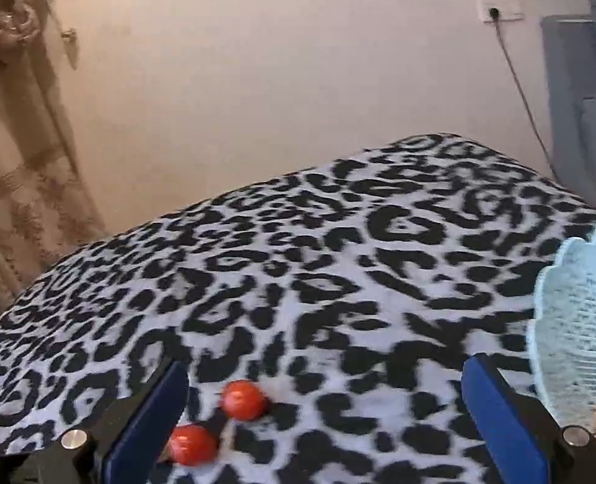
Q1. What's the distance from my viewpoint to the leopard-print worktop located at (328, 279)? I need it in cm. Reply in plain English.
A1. The estimated depth of the leopard-print worktop located at (328, 279) from the camera is 31.5 cm.

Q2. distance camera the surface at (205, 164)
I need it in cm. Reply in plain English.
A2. The surface at (205, 164) is at a depth of 119.7 cm.

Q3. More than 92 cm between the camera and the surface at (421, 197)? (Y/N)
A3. N

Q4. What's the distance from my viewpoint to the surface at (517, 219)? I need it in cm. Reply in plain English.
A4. The scene depth at the surface at (517, 219) is 30.9 cm.

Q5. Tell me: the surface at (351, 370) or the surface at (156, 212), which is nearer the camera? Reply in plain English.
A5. Out of the surface at (351, 370) and the surface at (156, 212), closest to the camera is the surface at (351, 370).

